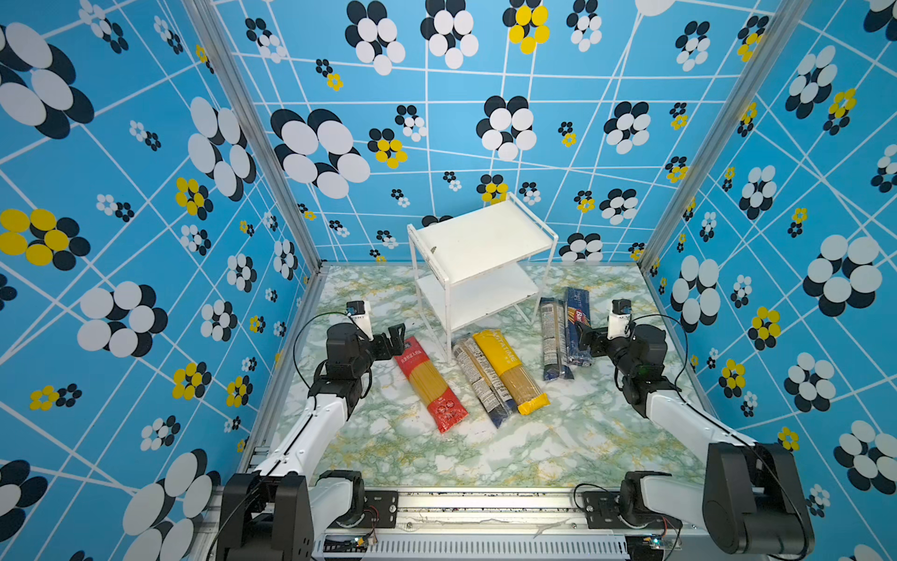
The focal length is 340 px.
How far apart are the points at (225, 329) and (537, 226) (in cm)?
78.2
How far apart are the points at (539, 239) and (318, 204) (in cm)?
69.7
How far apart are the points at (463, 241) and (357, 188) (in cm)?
44.2
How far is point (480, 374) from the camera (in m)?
0.923
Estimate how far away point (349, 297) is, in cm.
113.4
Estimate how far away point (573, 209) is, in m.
1.103
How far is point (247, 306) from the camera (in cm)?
89.8
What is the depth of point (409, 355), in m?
0.960
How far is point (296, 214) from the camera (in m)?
1.079
